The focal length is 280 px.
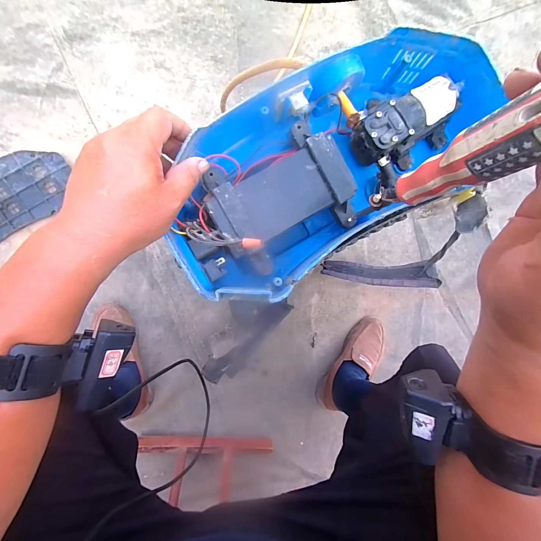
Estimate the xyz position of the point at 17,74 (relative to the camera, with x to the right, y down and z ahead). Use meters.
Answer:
(-0.585, -0.453, 0.645)

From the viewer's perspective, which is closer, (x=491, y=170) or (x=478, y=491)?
(x=491, y=170)

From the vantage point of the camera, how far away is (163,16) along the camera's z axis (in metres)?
0.707

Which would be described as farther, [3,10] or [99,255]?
[3,10]

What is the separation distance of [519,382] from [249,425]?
2.126 ft

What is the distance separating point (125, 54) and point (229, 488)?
41.00 inches

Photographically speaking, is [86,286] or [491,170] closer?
[491,170]

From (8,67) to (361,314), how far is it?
1.033 meters

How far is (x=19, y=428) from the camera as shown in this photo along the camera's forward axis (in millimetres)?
186

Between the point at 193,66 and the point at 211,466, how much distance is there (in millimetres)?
996

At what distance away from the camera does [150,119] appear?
0.216 m

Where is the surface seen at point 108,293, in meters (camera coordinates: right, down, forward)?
(-0.381, 0.054, 0.658)

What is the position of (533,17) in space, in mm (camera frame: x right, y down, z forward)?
(831, -797, 882)

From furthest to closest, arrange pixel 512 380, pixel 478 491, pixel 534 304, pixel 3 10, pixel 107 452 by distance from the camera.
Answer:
pixel 3 10 → pixel 107 452 → pixel 478 491 → pixel 512 380 → pixel 534 304

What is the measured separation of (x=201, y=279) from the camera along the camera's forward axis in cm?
28.0

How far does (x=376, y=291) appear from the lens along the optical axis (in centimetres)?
76.0

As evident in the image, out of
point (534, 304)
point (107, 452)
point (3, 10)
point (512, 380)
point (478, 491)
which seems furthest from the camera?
point (3, 10)

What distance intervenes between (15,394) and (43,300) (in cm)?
6.2

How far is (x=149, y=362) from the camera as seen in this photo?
2.175 ft

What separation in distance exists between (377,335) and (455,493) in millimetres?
526

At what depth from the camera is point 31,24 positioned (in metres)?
0.655

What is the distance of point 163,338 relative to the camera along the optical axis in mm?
676

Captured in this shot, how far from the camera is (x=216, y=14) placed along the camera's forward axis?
0.733m
